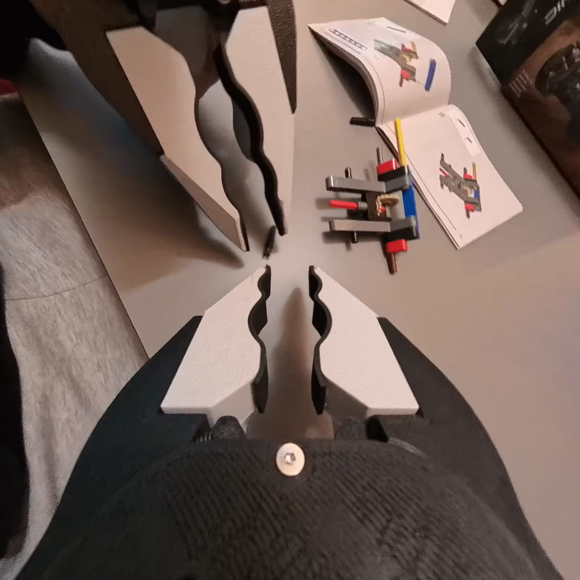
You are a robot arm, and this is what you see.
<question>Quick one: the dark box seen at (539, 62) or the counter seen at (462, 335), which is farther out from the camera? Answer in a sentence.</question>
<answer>The dark box lies farther out.</answer>
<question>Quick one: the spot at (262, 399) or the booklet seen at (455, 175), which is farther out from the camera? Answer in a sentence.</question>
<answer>The booklet seen at (455, 175) lies farther out.</answer>
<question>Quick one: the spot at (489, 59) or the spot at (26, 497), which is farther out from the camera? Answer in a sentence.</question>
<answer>The spot at (489, 59) lies farther out.</answer>
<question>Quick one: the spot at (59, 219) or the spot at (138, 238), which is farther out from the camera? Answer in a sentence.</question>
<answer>The spot at (59, 219) lies farther out.</answer>
